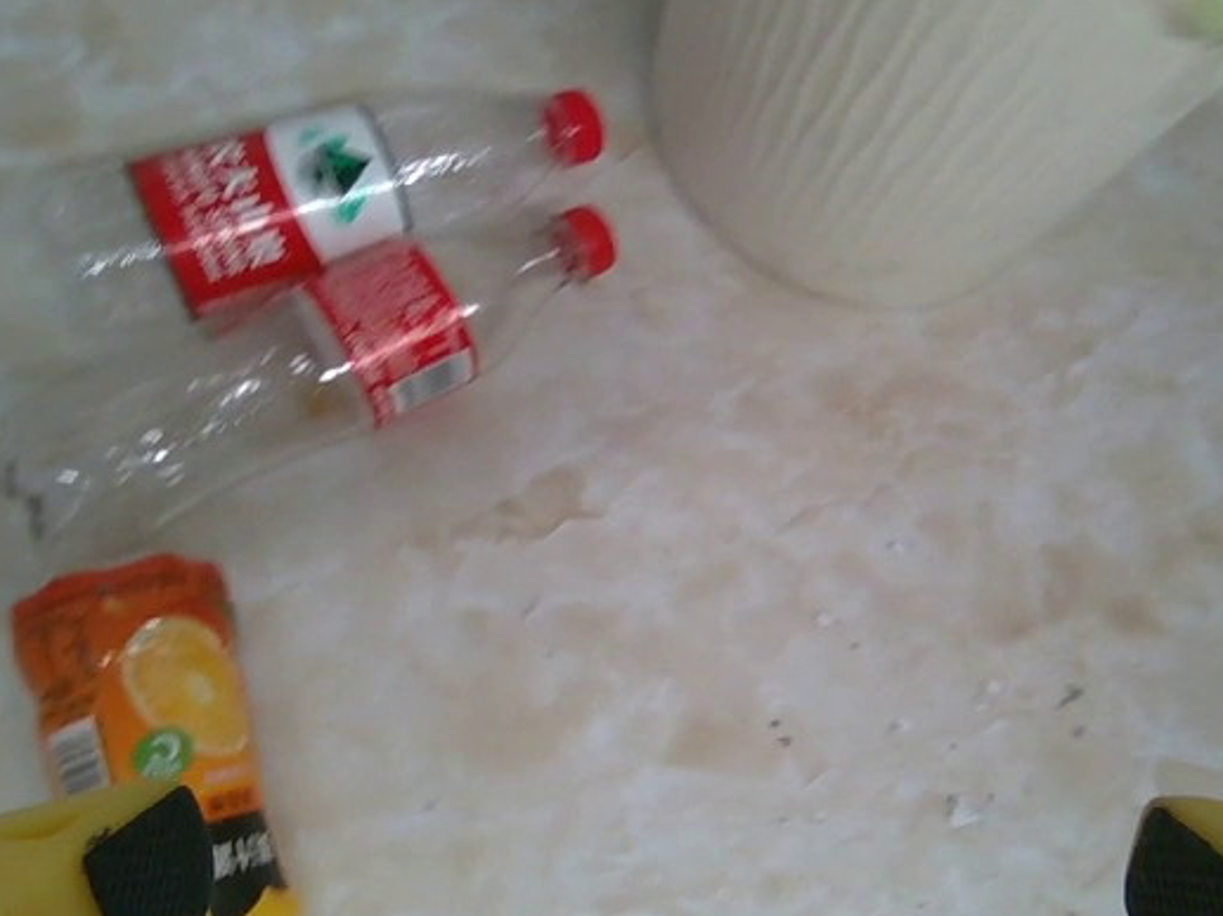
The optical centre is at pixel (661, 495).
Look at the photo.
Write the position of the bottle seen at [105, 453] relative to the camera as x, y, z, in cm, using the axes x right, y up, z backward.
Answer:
(-20.5, 1.6, -34.1)
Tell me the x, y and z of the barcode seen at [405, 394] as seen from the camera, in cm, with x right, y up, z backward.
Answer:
(-9.5, 3.8, -34.8)
